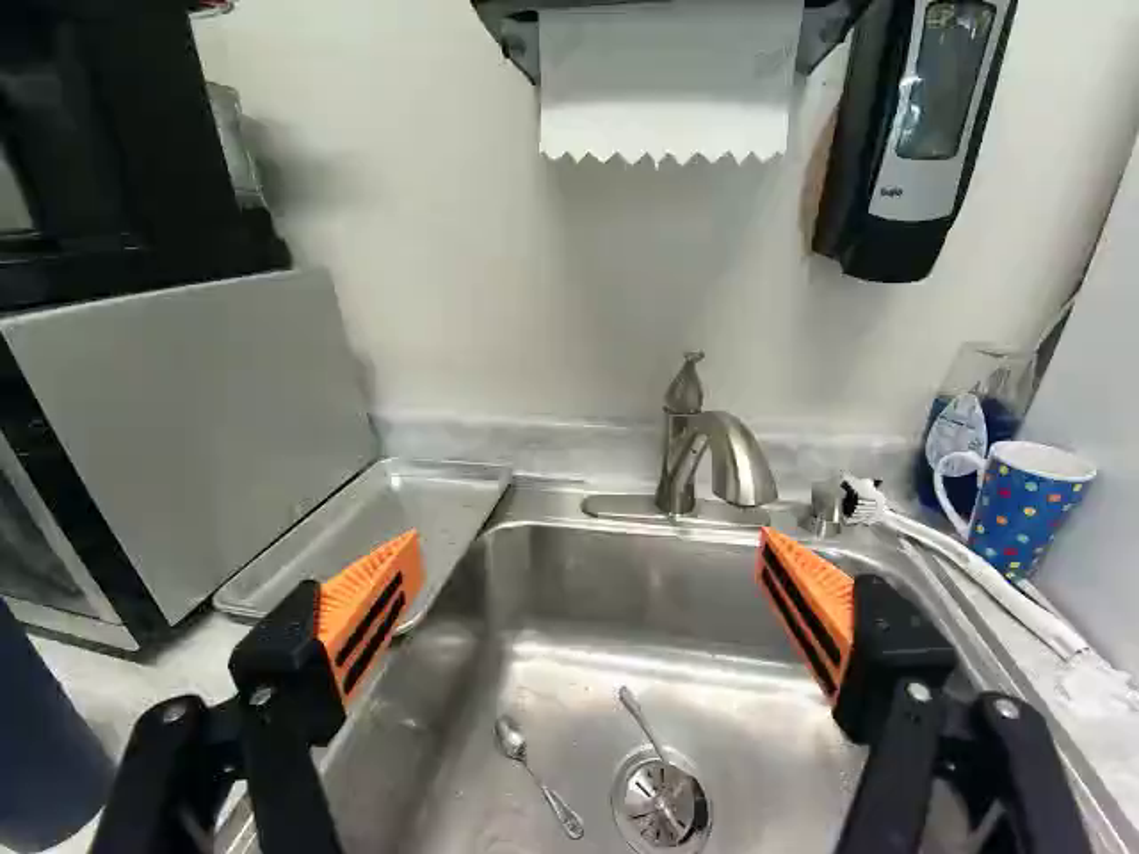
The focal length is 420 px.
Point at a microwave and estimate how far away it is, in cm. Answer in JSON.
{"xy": [180, 422], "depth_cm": 38.9}
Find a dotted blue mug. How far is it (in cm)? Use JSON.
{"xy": [1029, 484], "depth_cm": 42.1}
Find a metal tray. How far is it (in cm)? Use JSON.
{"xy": [440, 499], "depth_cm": 64.3}
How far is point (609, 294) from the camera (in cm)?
58.9
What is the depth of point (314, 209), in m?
0.592
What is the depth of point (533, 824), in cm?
45.5
